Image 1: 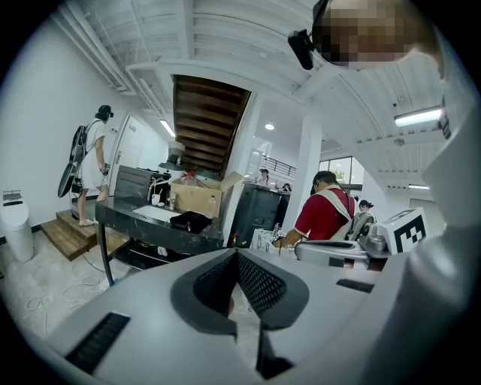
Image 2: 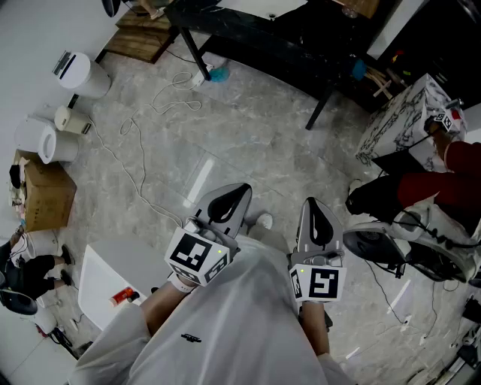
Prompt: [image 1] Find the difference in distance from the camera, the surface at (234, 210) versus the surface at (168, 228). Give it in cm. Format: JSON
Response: {"value_cm": 80.6}

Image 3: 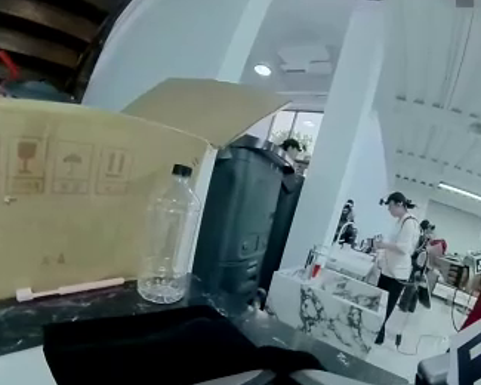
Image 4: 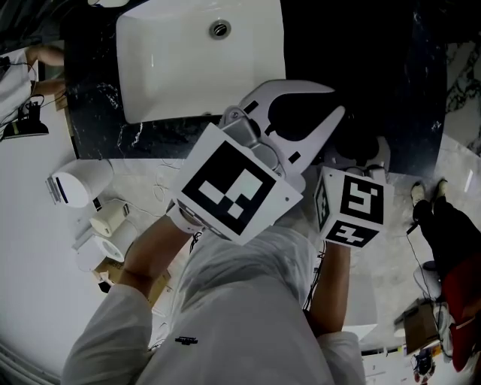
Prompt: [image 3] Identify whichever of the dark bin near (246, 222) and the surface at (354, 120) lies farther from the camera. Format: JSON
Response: {"value": "surface at (354, 120)"}

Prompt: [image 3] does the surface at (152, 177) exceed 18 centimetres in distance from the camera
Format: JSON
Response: {"value": true}

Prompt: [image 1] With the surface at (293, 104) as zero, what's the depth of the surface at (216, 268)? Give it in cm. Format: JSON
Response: {"value_cm": -132.0}

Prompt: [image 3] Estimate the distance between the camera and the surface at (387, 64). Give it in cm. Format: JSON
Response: {"value_cm": 208.7}

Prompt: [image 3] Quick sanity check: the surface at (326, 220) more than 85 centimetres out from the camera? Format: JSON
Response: {"value": true}

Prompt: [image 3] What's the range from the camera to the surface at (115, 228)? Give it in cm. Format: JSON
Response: {"value_cm": 35.2}

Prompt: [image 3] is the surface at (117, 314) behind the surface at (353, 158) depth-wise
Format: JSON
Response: {"value": false}

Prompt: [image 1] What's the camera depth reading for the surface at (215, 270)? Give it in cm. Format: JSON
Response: {"value_cm": 7.3}

